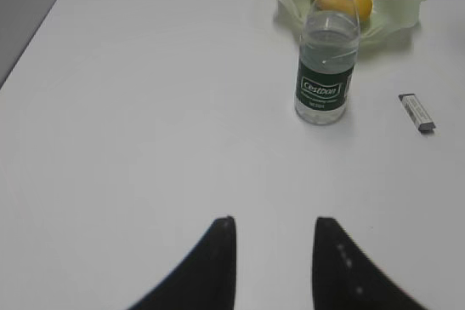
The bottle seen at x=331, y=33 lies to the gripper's right.
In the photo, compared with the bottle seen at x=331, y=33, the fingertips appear lower.
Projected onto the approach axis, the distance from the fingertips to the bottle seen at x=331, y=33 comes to 30.2 cm.
